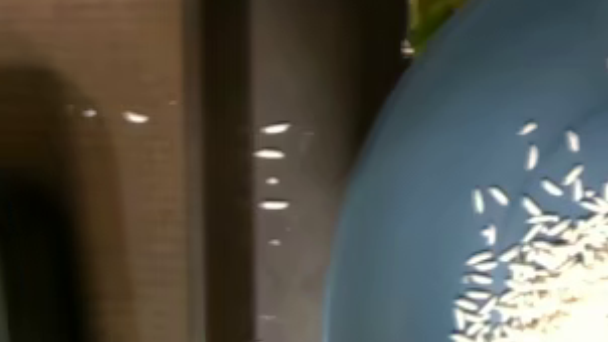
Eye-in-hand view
(1) Distance, the spot at x=474, y=276 to the spot at x=464, y=127? Answer in meters. Round it. Digits only.
Solution: 0.05
(2) How far does the spot at x=373, y=13 lie from the point of view of this shot? Answer in meters. Round it. Digits only.
Solution: 0.18
(3) What's nearer the camera in this picture, the spot at x=282, y=338 or the spot at x=464, y=127?
Solution: spot at x=464, y=127
(4) Depth reading at the spot at x=103, y=165? Answer in meters. Round it. Digits only.
Solution: 0.20
(5) What is the true 3D distance from the spot at x=528, y=169 to the spot at x=482, y=326? Answer in meters. Round it. Digits only.
Solution: 0.05
(6) Can you measure the spot at x=373, y=13 to the spot at x=103, y=165? Answer in meters. Round it. Digits only.
Solution: 0.09
